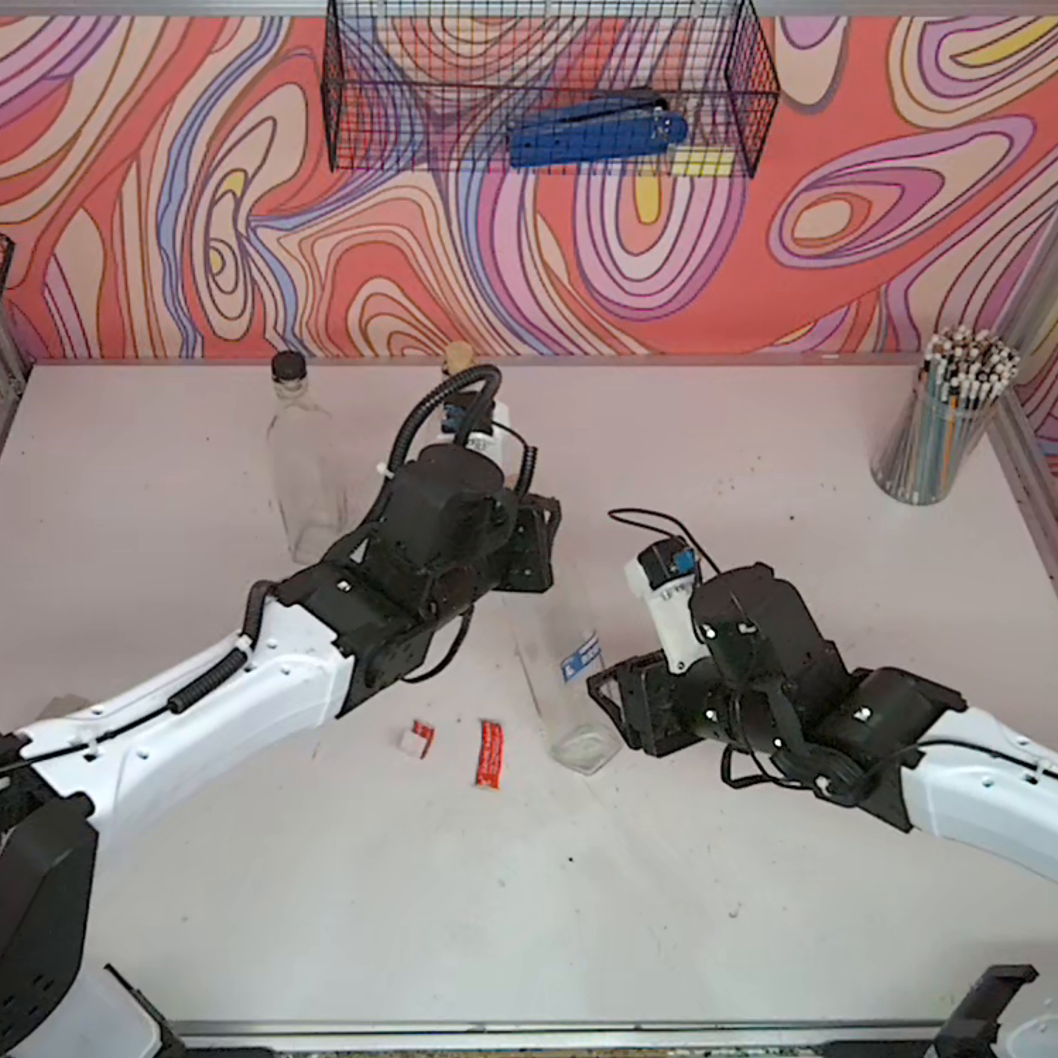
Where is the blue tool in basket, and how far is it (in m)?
(599, 130), 0.829 m
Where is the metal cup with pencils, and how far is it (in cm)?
(965, 369), 96.8 cm
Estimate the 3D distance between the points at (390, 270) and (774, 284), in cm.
44.1
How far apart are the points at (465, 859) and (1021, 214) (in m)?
0.887
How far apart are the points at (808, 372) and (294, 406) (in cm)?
67.9
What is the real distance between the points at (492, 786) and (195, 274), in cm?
65.0
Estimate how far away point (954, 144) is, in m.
1.047
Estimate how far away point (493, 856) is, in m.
0.870
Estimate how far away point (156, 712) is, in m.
0.495
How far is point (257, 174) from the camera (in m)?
1.078
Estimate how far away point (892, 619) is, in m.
1.015
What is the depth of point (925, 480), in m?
1.076
